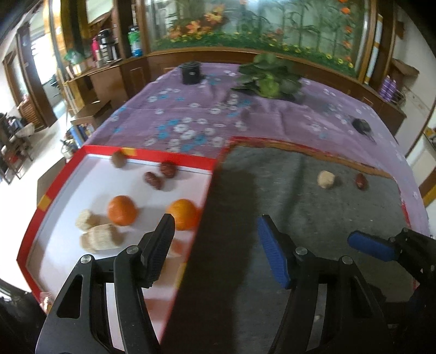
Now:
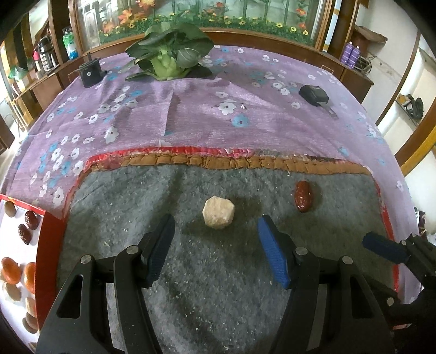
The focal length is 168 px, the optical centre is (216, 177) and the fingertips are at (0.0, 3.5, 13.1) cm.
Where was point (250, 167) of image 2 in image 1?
[334, 162]
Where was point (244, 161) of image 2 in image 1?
[331, 158]
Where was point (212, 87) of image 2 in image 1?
[301, 111]
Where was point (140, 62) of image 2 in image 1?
[254, 80]
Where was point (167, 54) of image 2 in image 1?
[272, 79]
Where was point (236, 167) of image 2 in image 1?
[328, 160]
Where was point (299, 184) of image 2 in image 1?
[357, 175]
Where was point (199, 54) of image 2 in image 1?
[298, 86]
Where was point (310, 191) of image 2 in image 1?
[363, 178]
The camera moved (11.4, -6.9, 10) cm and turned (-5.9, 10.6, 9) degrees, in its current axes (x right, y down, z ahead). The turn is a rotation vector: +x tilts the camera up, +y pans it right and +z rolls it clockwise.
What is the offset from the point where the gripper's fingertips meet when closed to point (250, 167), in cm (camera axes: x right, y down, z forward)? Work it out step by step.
Same point in image 1: (334, 162)
Lens distortion: too large to triangulate
Estimated depth ≈ 15.8 cm
Right of the camera = (x - centre x) * depth / focal length = (250 - 216) * 15.8 / 168 = 3.2 cm
Down from the camera = (y - centre y) * depth / focal length = (167 - 177) * 15.8 / 168 = -0.9 cm
From the fingertips = (right, down, depth) - fingertips = (3.2, -0.9, 15.8) - (0.0, 3.5, 13.1) = (3.2, -4.4, 2.7) cm
Is that point where the fingertips would close? no
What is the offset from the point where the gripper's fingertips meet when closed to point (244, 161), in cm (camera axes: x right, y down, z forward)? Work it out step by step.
Same point in image 1: (331, 158)
Lens distortion: too large to triangulate
Estimated depth ≈ 16.1 cm
Right of the camera = (x - centre x) * depth / focal length = (244 - 216) * 16.1 / 168 = 2.7 cm
Down from the camera = (y - centre y) * depth / focal length = (161 - 177) * 16.1 / 168 = -1.5 cm
From the fingertips = (right, down, depth) - fingertips = (2.7, -1.5, 16.1) - (0.0, 3.5, 13.1) = (2.7, -5.0, 3.0) cm
Is that point where the fingertips would close? no
